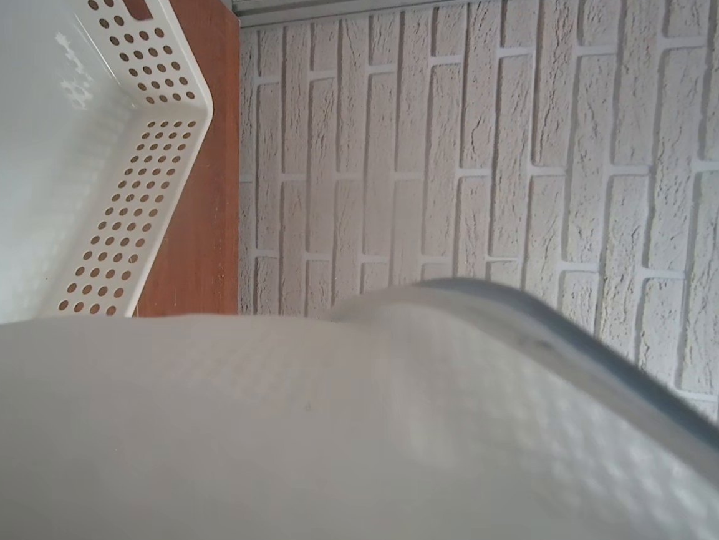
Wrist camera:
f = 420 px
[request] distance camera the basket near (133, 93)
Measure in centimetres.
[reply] 38.5
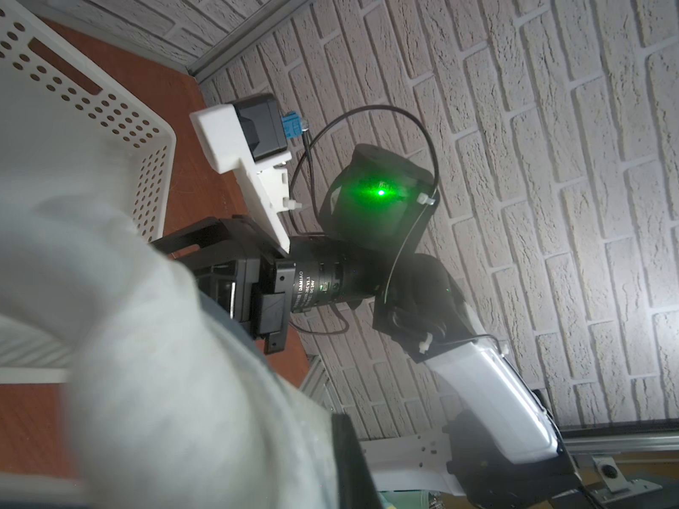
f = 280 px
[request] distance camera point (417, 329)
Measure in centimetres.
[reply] 26.0
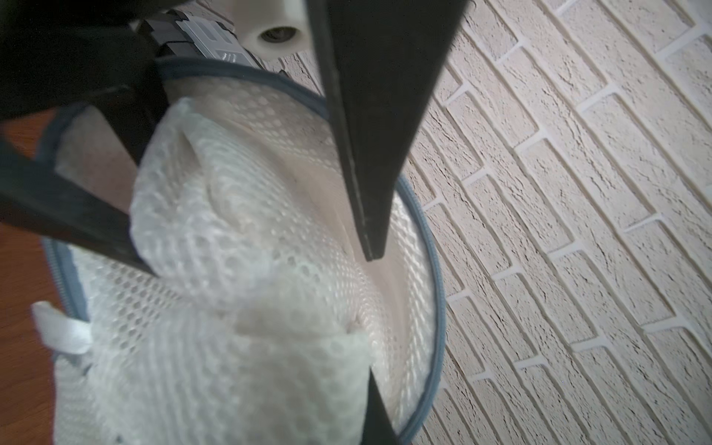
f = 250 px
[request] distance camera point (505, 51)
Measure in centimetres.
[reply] 42.2
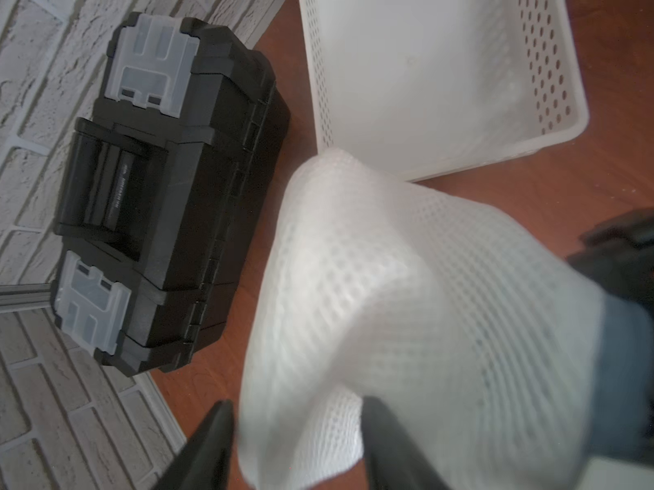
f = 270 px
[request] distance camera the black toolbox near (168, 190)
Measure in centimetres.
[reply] 31.7
